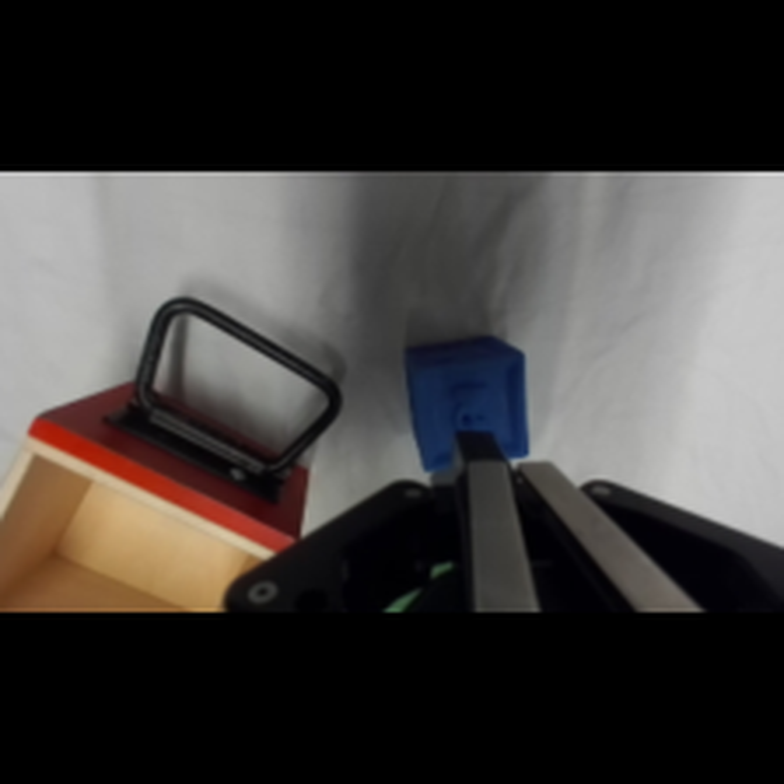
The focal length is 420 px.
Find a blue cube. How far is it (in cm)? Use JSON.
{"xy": [467, 400], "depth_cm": 21.0}
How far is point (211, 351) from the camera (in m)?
0.247
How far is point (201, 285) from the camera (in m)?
0.237
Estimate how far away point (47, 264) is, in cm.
22.9
